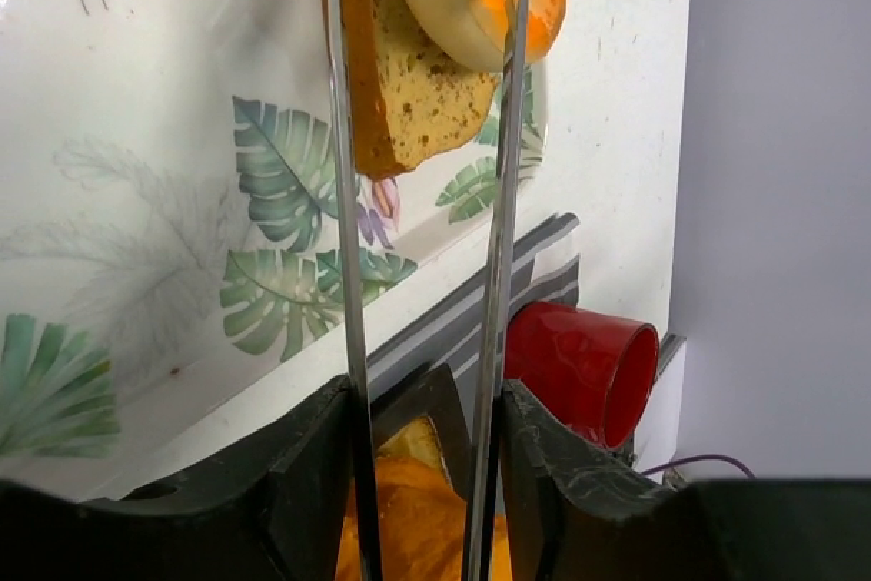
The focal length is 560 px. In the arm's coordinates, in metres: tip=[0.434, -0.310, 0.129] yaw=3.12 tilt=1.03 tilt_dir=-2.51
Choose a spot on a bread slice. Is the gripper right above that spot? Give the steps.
Bread slice: at (421, 103)
Where the gripper would land: (210, 315)
Error right in the picture: about 0.087 m
Error up in the picture: about 0.076 m
Picture right, in the arm's axes = (cos(yaw), sin(yaw)) = (cos(3.12), sin(3.12)) = (-1.000, 0.022)
Picture up, in the arm's axes = (-sin(yaw), cos(yaw)) = (-0.022, -1.000)
Move = error right * picture right + error up * picture up = 0.087 * (-1.000, 0.022) + 0.076 * (-0.022, -1.000) = (-0.089, -0.074) m
New position = tip + move = (0.434, -0.310) + (-0.089, -0.074) = (0.345, -0.384) m
Length of the move = sqrt((-0.089)^2 + (-0.074)^2) = 0.116 m
Lined up (within 0.02 m)? 0.116 >= 0.02, so no
